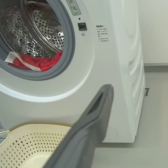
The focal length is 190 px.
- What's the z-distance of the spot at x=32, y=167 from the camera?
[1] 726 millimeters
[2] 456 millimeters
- [1]
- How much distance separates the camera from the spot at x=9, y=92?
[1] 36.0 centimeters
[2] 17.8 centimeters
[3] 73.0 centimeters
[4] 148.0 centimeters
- [3]
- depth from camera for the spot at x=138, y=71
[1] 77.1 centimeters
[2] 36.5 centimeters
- [1]
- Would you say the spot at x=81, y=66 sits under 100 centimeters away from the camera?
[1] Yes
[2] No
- [1]
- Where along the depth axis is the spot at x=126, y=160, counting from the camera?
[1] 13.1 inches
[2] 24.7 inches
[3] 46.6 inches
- [2]
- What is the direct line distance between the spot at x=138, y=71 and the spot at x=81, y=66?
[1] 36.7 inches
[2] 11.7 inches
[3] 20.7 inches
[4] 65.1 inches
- [2]
